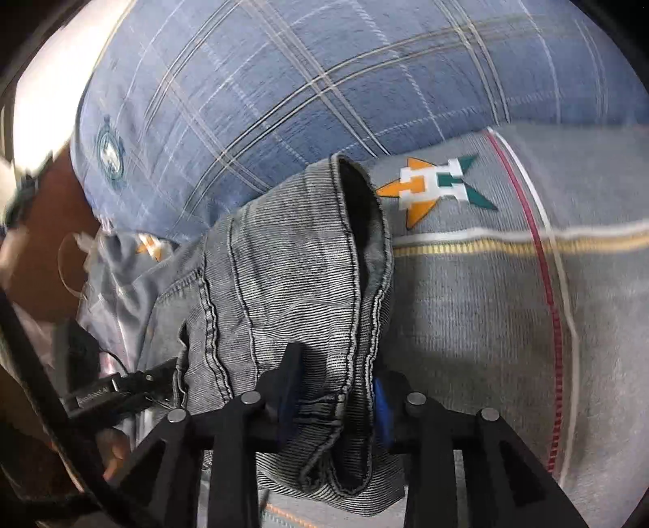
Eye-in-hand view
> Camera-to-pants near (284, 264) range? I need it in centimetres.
13.1
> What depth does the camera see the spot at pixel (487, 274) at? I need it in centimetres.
12.0
